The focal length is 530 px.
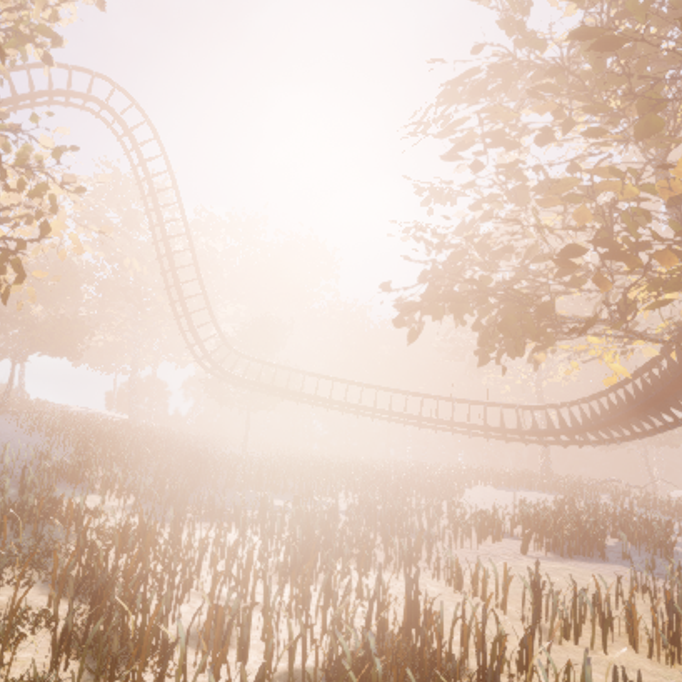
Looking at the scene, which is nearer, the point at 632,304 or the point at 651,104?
the point at 651,104

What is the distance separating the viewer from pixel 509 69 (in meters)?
14.6

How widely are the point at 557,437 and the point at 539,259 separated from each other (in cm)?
1586

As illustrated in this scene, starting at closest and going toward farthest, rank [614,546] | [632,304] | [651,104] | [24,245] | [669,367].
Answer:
[24,245] → [651,104] → [632,304] → [669,367] → [614,546]

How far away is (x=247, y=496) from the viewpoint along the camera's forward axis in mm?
24231

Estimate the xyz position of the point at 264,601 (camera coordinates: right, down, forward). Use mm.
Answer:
(-1608, 5181, 11131)

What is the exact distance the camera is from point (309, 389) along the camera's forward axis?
71930mm

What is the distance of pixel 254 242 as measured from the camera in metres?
72.8

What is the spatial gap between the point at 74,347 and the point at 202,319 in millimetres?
12531

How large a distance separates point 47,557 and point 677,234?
50.2 ft

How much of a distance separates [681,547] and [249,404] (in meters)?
29.7

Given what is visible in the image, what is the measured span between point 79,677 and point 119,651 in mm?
1408

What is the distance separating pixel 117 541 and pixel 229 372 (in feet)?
63.0

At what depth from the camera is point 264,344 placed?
43.5 meters

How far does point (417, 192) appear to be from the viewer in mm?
16876

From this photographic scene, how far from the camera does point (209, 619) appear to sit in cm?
858

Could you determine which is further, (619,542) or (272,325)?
(272,325)

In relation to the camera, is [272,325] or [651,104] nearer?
[651,104]

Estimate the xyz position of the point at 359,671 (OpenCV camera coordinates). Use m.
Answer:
(0.23, 5.01, 8.65)

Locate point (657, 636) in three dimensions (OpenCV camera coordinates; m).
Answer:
(6.26, 5.81, 11.62)

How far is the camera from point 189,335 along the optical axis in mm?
60766

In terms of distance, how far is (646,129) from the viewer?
1062 cm

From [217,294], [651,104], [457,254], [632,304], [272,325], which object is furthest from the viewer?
[217,294]
